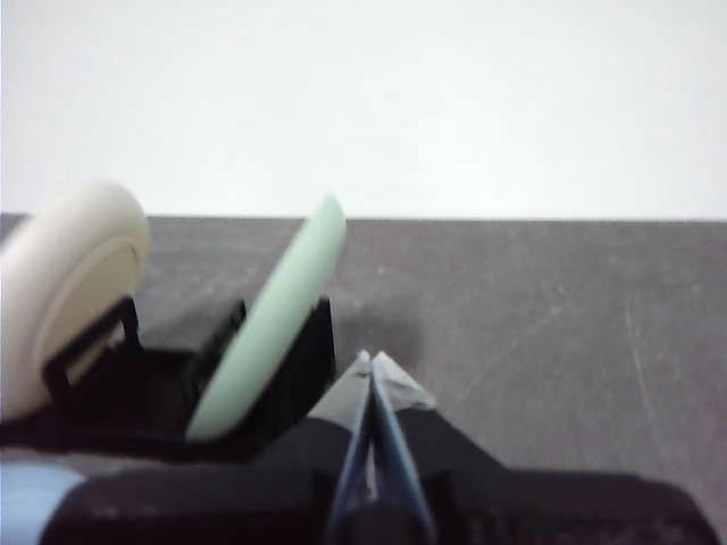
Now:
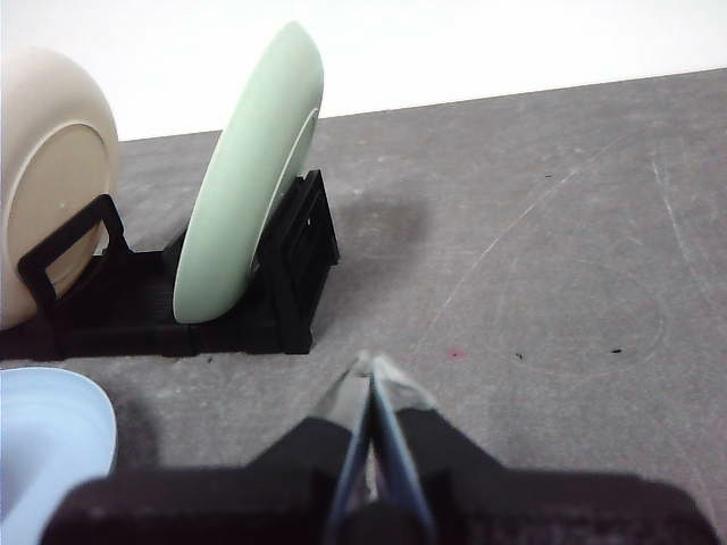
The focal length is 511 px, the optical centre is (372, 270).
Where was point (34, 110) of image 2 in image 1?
[86, 235]
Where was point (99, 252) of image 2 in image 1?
[111, 344]
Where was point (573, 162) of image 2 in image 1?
[555, 301]
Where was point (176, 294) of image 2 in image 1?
[192, 422]
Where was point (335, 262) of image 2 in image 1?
[331, 380]
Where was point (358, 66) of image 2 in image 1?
[367, 178]
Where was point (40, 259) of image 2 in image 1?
[62, 361]
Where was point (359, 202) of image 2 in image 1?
[358, 316]
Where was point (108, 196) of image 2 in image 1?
[131, 298]
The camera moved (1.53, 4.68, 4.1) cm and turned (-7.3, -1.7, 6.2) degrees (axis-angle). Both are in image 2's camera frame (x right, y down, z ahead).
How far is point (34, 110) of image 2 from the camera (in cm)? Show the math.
Match in image 1: (86, 235)
Lens distortion: small
Corrected for the turn = (86, 235) rotated by (7.3, 1.7, -6.2) degrees = (96, 200)
Parallax in y = 200 - 110 = 90 px
Pixels from centre = 200 - 270 = -70 px
Depth = (focal length * move down - pixels from centre * move ahead) / parallax = (511 * 4.68 - (-70) * 4.1) / 90 = (2391.48 - (-287)) / 90 = 2678.48 / 90 = 29.8 cm
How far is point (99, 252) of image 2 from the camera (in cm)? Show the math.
Match in image 1: (111, 344)
Lens distortion: small
Corrected for the turn = (111, 344) rotated by (7.3, 1.7, -6.2) degrees = (139, 304)
Parallax in y = 304 - 252 = 52 px
Pixels from centre = 304 - 270 = 34 px
Depth = (focal length * move down - pixels from centre * move ahead) / parallax = (511 * 4.68 - 34 * 4.1) / 52 = (2391.48 - 139.4) / 52 = 2252.08 / 52 = 43.3 cm
